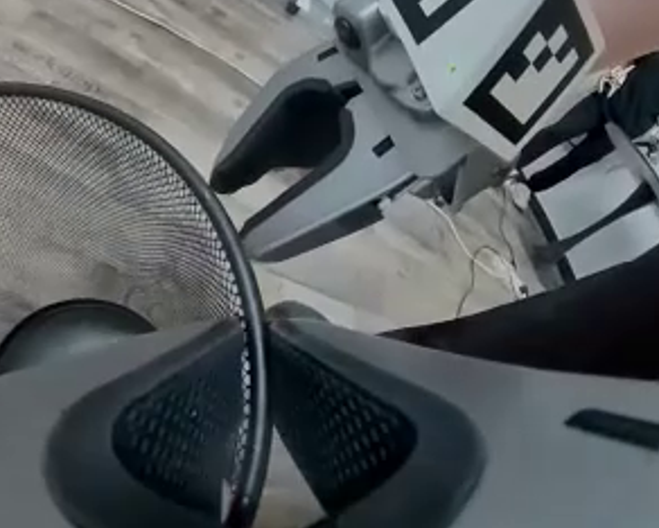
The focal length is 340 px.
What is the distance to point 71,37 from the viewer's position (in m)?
0.40

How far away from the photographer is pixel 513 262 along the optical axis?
4.788 ft

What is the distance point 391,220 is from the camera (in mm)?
899

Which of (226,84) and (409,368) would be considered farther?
(226,84)

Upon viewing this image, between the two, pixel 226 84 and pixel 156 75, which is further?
pixel 226 84

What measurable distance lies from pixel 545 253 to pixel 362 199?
1.99 m

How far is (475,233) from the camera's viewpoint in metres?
1.29

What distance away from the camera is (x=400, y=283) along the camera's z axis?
806 mm

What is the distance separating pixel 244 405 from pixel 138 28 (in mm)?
761

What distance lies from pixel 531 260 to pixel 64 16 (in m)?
2.04

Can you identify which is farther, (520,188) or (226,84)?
(520,188)

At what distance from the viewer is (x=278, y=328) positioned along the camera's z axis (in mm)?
111

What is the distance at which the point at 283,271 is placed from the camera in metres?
0.57

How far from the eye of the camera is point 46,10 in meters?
0.36

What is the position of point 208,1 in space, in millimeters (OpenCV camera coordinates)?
(-334, -764, 755)

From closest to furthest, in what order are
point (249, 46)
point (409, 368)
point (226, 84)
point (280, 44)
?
point (409, 368) < point (226, 84) < point (249, 46) < point (280, 44)

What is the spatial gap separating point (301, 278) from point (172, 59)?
516 millimetres

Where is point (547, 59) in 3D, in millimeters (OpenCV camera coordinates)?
(78, -63, 97)

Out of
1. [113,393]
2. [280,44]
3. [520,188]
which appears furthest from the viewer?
[520,188]

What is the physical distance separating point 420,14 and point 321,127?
10.2 centimetres

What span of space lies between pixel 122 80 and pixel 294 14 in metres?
1.00

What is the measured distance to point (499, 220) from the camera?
160.8 cm

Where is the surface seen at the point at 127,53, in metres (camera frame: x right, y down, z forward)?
(-0.378, -0.387, 0.482)
